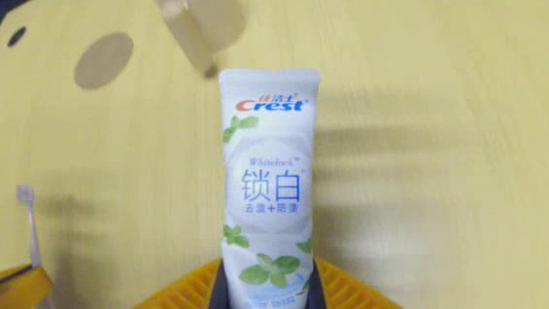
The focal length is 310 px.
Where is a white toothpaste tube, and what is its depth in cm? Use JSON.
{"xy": [266, 96], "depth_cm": 12.0}
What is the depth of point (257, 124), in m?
0.118
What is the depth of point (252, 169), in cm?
11.5
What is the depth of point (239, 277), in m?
0.111
